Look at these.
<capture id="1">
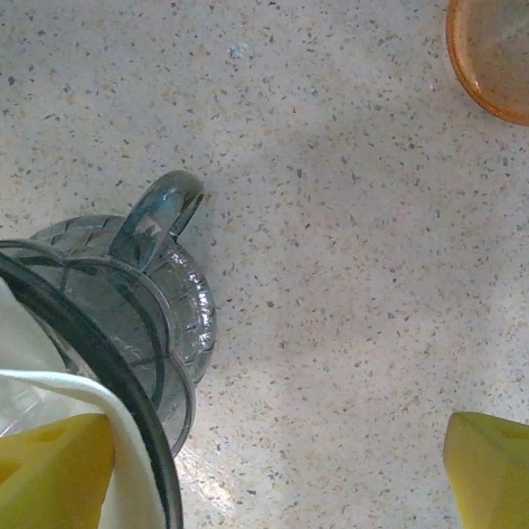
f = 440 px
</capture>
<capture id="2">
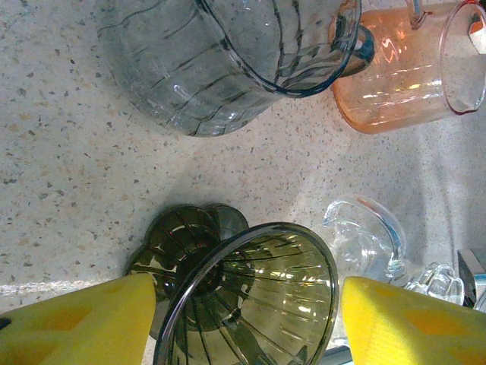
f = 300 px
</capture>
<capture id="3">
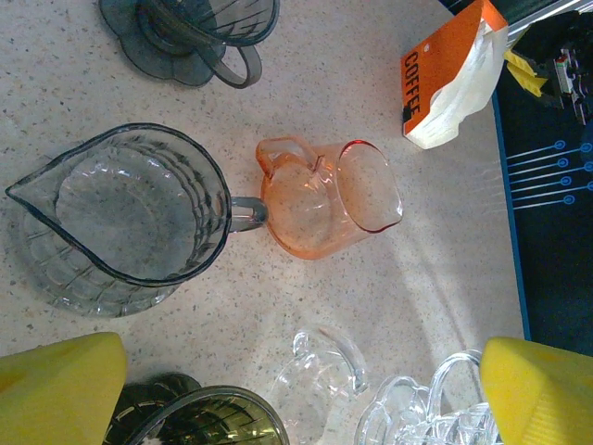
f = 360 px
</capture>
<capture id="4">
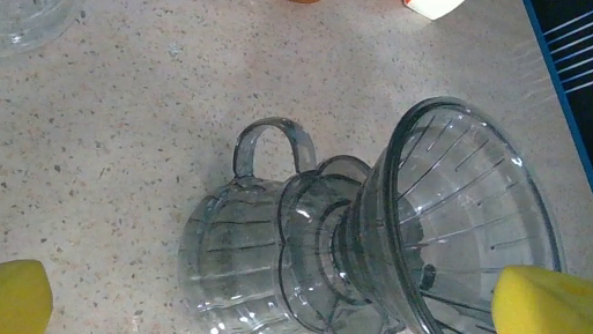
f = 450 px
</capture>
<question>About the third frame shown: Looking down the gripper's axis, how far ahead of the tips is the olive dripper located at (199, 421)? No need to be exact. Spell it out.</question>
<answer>seven centimetres</answer>
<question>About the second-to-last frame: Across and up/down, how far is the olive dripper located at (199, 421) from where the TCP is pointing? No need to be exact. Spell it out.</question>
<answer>six centimetres left, then thirteen centimetres down</answer>
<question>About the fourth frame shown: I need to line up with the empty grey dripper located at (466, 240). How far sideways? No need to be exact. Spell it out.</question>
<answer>nine centimetres right</answer>
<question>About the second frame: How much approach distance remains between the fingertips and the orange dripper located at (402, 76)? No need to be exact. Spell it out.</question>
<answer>sixteen centimetres</answer>
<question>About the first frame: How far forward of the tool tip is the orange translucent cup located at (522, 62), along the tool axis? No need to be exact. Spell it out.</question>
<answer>twenty-one centimetres</answer>
